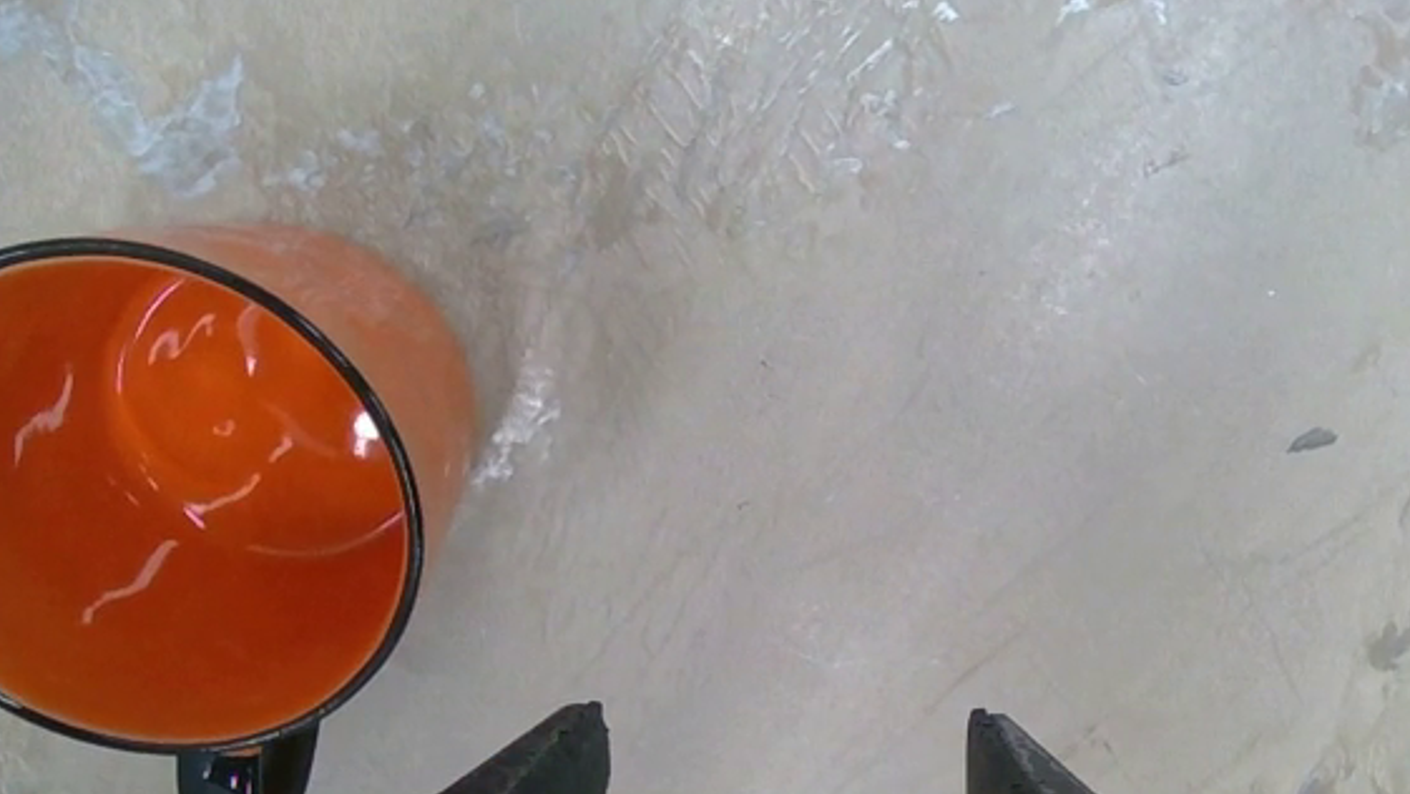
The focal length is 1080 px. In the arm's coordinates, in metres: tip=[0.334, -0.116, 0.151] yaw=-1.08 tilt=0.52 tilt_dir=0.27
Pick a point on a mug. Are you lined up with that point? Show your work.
Mug: pixel (157, 445)
Going straight down, the gripper lands at: (740, 471)
Offset right in the picture ≈ -0.135 m
Offset up in the picture ≈ 0.012 m
Picture right, in the arm's axes = (cos(yaw), sin(yaw)) = (cos(-1.08), sin(-1.08)) = (0.471, -0.882)
Picture up, in the arm's axes = (-sin(yaw), cos(yaw)) = (0.882, 0.471)
Move = offset right × picture right + offset up × picture up = -0.135 × (0.471, -0.882) + 0.012 × (0.882, 0.471) = (-0.053, 0.125) m
Goal = tip + move = (0.334, -0.116) + (-0.053, 0.125) = (0.281, 0.009) m
Length of the move = √((-0.053)² + 0.125²) = 0.136 m
Lined up (within 0.02 m)? 0.136 ≥ 0.02, so no
